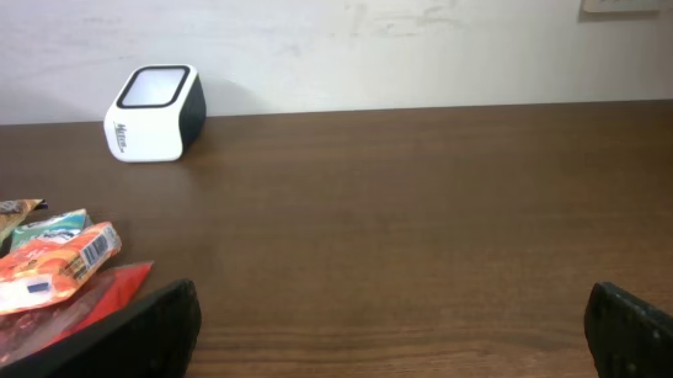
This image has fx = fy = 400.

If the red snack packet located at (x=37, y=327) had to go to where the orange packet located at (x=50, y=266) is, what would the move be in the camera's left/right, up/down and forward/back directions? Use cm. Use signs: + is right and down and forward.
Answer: +0.4, -3.6, +0.5
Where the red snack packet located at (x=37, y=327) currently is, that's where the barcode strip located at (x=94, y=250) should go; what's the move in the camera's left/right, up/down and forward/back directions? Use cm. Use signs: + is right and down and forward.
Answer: -0.5, +3.8, -3.9
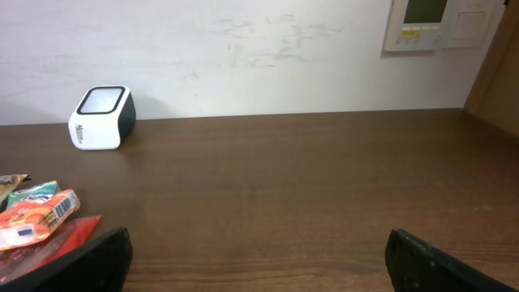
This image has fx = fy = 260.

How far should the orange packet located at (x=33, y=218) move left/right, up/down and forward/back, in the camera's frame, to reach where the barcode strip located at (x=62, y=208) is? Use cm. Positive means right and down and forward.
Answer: +0.2, -0.2, +3.3
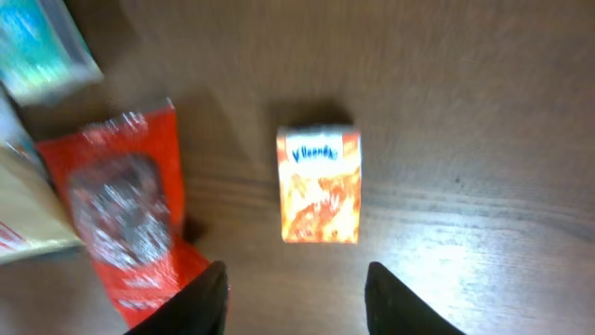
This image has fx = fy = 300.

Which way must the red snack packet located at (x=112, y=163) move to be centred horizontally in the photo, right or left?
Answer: right
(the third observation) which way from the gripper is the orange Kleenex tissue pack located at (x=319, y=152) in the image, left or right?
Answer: right
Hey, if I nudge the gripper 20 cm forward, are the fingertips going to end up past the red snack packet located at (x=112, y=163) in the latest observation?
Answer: Yes.
